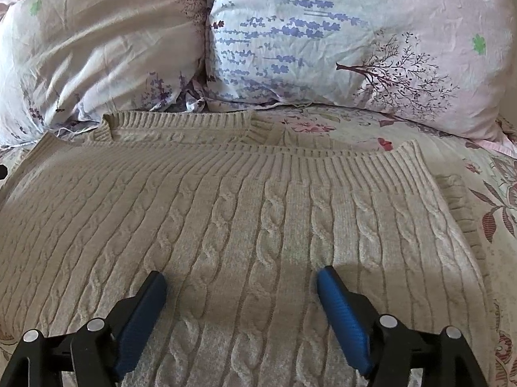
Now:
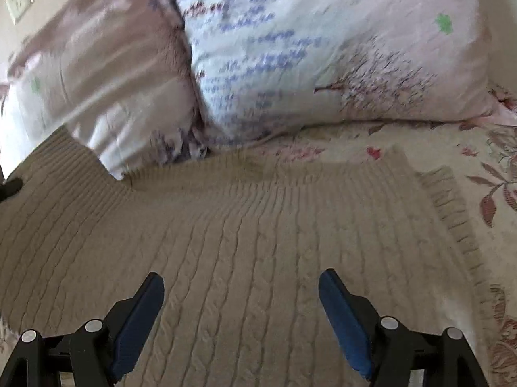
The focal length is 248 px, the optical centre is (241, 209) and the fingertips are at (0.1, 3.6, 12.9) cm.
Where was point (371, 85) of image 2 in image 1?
[394, 79]
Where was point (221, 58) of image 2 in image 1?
[246, 11]
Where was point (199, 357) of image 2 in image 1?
[179, 343]
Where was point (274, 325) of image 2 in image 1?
[280, 312]
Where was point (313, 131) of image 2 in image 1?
[322, 109]
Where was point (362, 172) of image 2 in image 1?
[378, 158]
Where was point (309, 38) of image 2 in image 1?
[347, 15]
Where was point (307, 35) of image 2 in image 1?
[345, 11]
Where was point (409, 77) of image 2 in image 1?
[433, 82]
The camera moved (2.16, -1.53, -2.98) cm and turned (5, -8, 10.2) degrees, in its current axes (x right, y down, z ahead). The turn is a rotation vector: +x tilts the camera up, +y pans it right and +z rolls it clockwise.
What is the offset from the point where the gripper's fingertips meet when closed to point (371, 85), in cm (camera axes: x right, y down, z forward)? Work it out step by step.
In image 1: (394, 79)
Lens distortion: too large to triangulate
Estimated depth ≈ 21.4 cm
Right of the camera ≈ 13.8 cm
Down from the camera ≈ -13.2 cm
From the fingertips = (right, down, depth) − fingertips = (13.8, -13.2, 21.4) − (0.1, 3.6, 12.9) = (13.7, -16.8, 8.5) cm
Between the fingers? no
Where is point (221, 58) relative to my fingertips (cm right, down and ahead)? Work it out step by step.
In image 1: (246, 11)
Lens distortion: too large to triangulate
Estimated depth ≈ 23.9 cm
Right of the camera ≈ -2.3 cm
Down from the camera ≈ -16.9 cm
From the fingertips = (right, down, depth) − fingertips = (-2.3, -16.9, 23.9) − (0.1, 3.6, 12.9) = (-2.4, -20.5, 11.0) cm
Between the fingers? no
